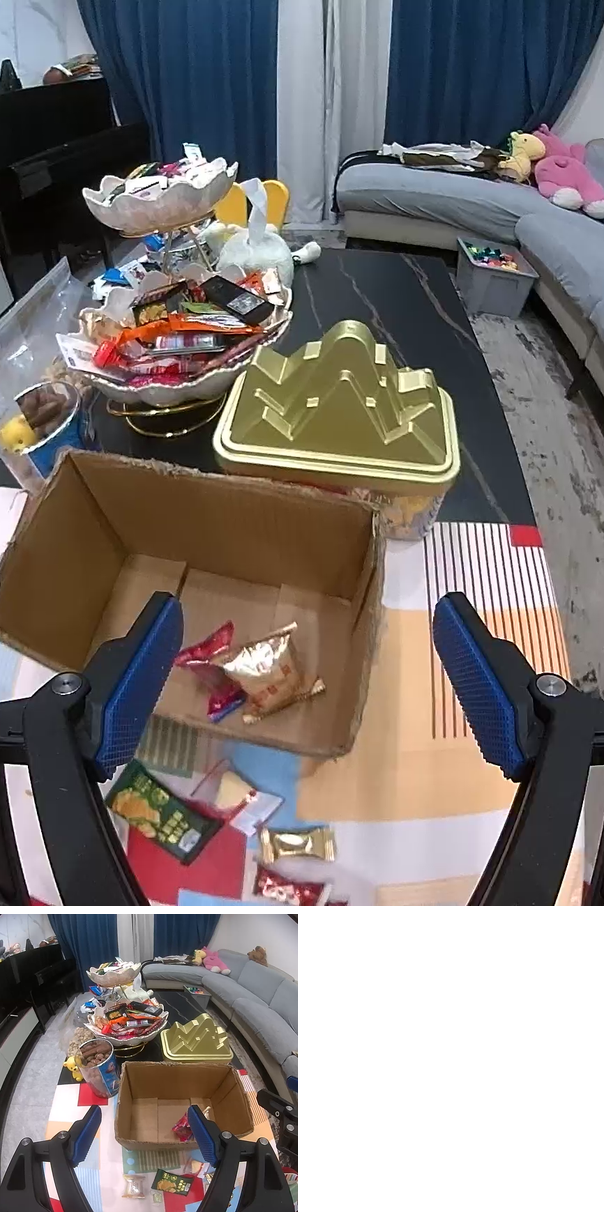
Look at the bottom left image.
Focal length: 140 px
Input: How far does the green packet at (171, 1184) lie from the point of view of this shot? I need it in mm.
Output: Around 221 mm.
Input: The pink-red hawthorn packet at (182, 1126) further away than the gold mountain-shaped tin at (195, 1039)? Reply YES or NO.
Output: NO.
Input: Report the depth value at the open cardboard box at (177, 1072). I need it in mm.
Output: 279 mm.
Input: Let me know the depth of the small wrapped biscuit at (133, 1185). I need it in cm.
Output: 20.8 cm or so.
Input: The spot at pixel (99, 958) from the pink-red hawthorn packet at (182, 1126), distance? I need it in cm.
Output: Just about 250.0 cm.
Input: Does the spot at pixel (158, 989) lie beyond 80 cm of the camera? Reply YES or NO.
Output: YES.
